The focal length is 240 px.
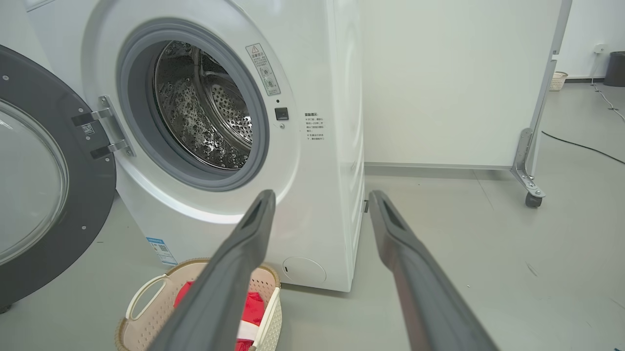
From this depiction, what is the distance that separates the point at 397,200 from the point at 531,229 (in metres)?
0.43

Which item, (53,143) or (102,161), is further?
(102,161)

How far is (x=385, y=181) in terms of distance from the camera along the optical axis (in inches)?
43.48

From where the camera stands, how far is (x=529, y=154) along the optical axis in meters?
0.89

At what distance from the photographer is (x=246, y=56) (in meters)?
0.38

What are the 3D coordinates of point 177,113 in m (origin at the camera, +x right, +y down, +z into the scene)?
(-0.370, -0.209, 0.663)

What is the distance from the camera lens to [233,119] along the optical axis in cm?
82.8

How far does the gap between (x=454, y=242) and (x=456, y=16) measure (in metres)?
0.69

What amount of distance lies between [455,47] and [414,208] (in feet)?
1.81

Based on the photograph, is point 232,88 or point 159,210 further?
point 232,88

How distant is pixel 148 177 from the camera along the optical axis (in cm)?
58.1

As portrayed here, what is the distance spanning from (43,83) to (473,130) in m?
1.18

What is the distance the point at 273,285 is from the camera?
0.55 meters

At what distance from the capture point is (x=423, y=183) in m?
1.06

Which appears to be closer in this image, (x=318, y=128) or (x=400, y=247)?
(x=400, y=247)

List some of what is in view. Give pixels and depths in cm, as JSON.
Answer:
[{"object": "door", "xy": [44, 185], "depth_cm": 40.7}, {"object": "basket", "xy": [146, 317], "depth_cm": 48.6}]

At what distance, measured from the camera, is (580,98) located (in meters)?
1.83

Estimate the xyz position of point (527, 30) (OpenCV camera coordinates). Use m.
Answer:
(0.642, -0.473, 0.688)
